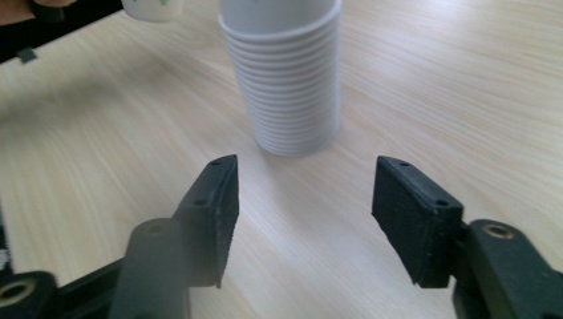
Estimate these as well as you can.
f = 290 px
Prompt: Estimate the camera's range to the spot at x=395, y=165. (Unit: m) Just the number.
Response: 0.09

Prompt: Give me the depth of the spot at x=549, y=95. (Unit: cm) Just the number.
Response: 23

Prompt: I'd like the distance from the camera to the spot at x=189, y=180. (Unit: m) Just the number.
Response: 0.23

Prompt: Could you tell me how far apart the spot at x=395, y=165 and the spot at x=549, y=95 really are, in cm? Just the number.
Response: 23

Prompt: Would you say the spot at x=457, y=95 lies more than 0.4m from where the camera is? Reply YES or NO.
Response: NO

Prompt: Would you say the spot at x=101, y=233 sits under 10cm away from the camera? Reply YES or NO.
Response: NO

